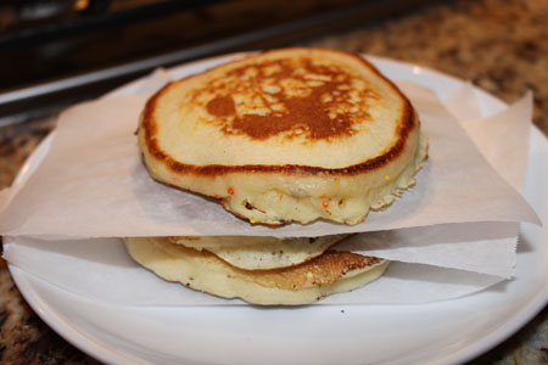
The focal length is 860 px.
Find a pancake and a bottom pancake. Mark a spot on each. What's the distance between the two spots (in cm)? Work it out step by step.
Pancake: at (285, 138), depth ≈ 35.3 cm
Bottom pancake: at (256, 281), depth ≈ 35.6 cm
Offset in the image plane ≈ 6.0 cm
Depth offset = 35.6 - 35.3 = 0.3 cm
Straight-line distance = √(offset in the image plane² + depth offset²) = √(6.0² + 0.3²) = 6.0 cm
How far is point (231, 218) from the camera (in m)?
0.351
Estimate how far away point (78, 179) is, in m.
0.390
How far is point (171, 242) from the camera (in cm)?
37.0
